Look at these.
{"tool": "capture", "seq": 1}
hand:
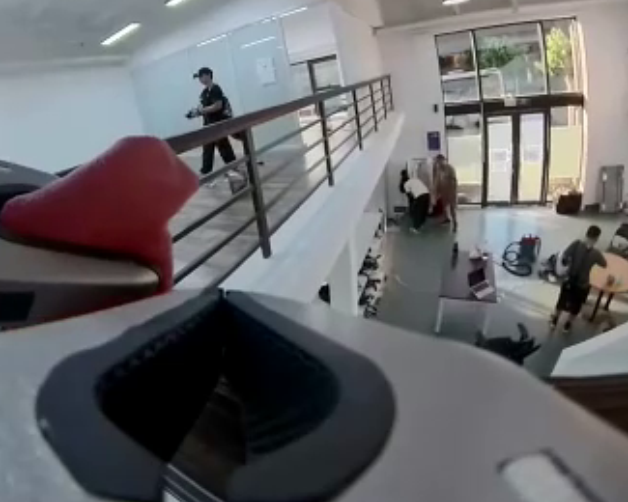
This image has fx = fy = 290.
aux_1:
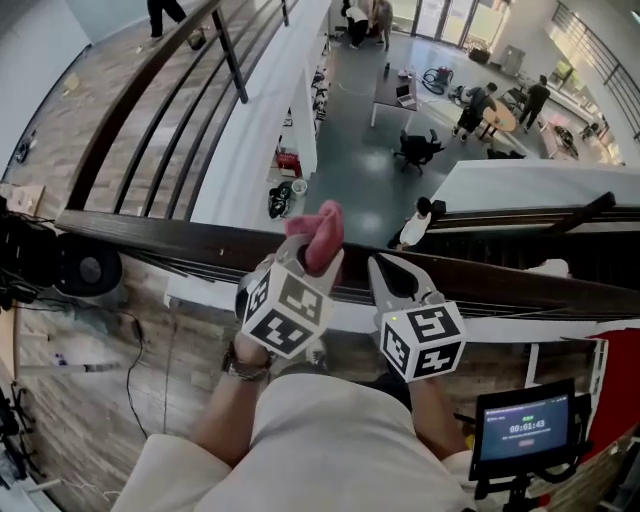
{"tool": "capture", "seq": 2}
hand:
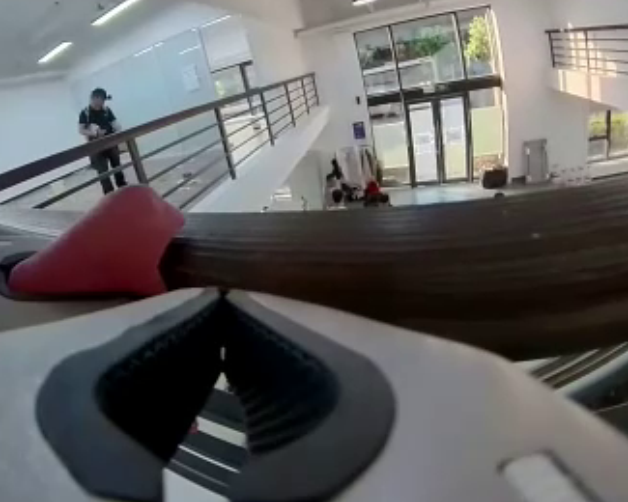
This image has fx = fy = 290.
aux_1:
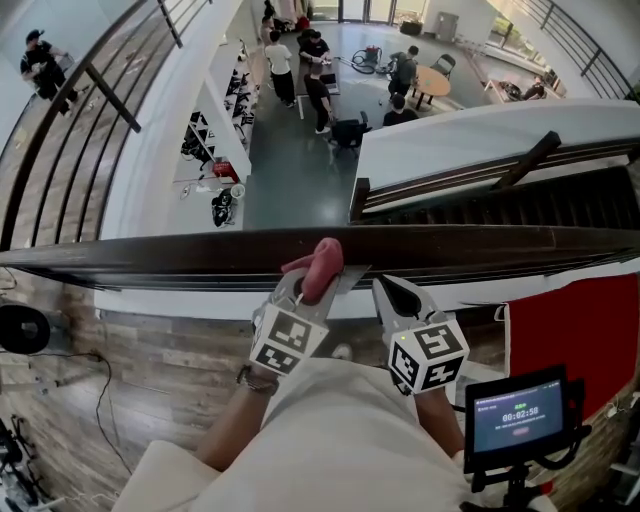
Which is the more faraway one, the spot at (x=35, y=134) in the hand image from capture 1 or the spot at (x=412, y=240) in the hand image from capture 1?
It would be the spot at (x=412, y=240) in the hand image from capture 1.
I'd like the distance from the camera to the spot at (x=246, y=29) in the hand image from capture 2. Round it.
Depth: 3.5 meters.
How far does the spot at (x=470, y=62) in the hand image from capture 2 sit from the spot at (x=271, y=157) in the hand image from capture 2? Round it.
I get 5.9 meters.
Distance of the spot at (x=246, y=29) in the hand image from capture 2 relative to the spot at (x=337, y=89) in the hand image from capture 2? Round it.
Approximately 3.5 meters.
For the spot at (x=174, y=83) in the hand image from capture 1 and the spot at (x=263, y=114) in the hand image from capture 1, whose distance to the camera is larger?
The spot at (x=174, y=83) in the hand image from capture 1 is further.
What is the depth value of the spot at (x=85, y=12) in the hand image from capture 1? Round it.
3.0 meters, roughly.
